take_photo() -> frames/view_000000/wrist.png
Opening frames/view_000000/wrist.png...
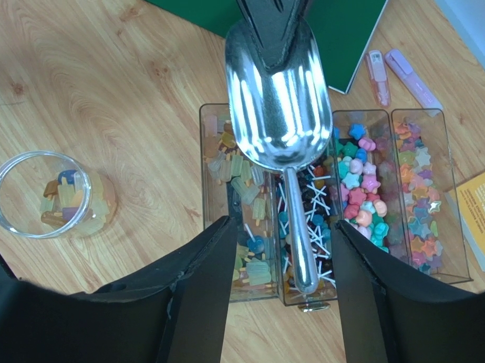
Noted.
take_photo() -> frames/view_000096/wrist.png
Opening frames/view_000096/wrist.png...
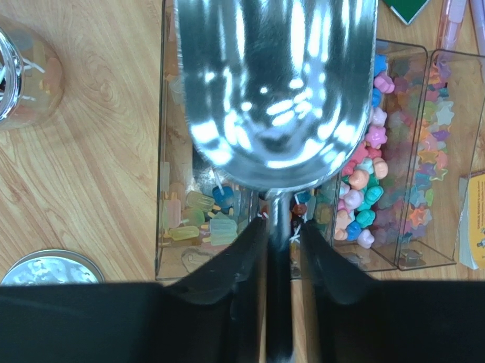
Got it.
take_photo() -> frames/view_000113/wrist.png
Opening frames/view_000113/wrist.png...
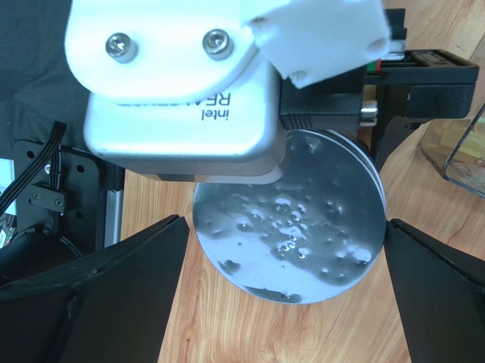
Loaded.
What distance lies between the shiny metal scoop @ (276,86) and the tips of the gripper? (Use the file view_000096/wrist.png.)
The shiny metal scoop @ (276,86) is 6.2 cm away.

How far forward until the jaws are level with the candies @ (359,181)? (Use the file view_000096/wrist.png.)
Roughly 15.3 cm ahead of the tips.

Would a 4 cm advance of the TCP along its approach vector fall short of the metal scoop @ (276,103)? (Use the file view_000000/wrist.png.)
yep

